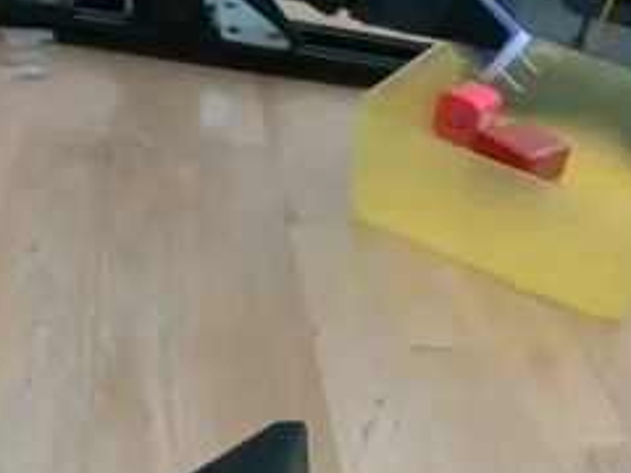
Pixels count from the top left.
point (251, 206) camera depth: 47.7 centimetres
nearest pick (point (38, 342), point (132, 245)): Point (38, 342)
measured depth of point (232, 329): 38.4 centimetres
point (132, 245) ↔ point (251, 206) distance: 7.9 centimetres
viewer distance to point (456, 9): 41.0 centimetres
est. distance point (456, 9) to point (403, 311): 14.8 centimetres
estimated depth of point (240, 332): 38.3 centimetres
